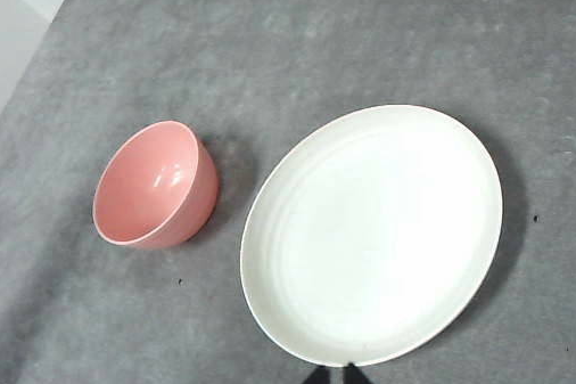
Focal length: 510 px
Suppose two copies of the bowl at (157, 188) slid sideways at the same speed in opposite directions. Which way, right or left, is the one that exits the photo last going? right
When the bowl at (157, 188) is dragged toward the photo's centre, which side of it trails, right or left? left
